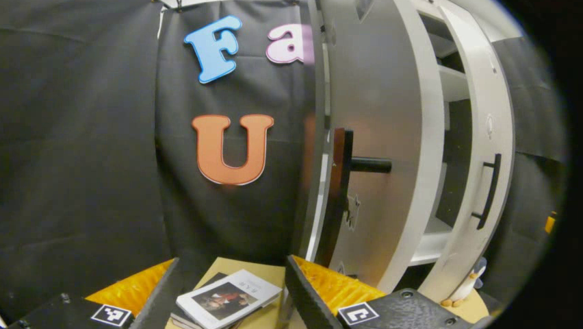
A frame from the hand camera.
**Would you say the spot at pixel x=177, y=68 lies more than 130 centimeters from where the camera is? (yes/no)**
No.

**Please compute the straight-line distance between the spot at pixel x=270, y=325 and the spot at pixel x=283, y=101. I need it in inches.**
34.5 inches.

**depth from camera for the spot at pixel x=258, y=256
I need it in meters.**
0.968 meters.

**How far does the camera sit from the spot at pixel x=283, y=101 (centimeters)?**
83.6 centimeters.

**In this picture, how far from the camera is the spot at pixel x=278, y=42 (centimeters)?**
78.2 centimeters.

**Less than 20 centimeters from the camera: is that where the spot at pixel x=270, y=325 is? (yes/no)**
No.

